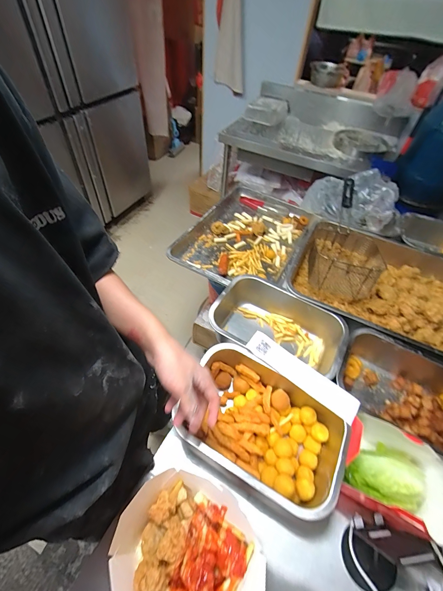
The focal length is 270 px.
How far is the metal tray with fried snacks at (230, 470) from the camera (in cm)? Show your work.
Opposite edges: (201, 361), (345, 466)
Physical size ≈ 35.3 cm
Size in pixels = √((345 - 201)² + (466 - 361)²) = 178 px
Distance = focal length × physical size / size in pixels = 270 × 35.3 / 178 = 53.5 cm
